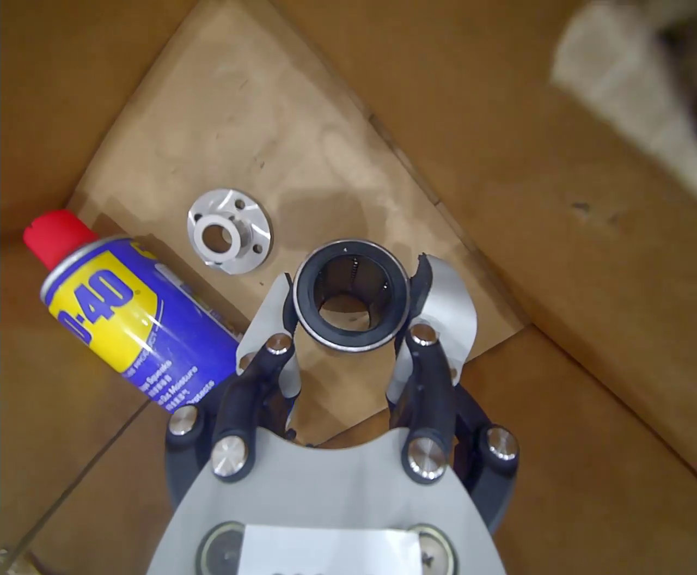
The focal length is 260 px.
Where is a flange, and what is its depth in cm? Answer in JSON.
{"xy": [230, 230], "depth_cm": 15.2}
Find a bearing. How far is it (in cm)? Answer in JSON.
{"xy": [328, 334], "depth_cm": 9.9}
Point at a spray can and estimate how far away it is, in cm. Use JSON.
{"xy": [121, 321], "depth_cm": 13.7}
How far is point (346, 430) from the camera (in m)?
0.23
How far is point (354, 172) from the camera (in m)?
0.16
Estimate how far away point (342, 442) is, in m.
0.23
